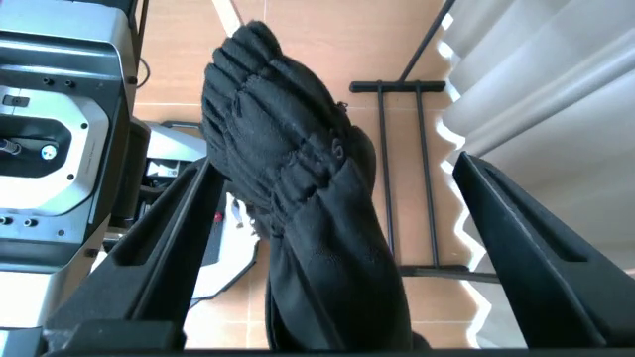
Depth estimate for the spot at 220,343, please. (in centimeters) A rough figure will do. 108
depth from camera for the spot at 69,144
(in centimeters) A rough figure will do. 37
If I'm looking through this camera, how far away is the spot at 616,116? (in centimeters) A rough figure will do. 64
What's the distance between the spot at 330,80 and the spot at 99,130? (in centimeters) A rough figure will do. 110
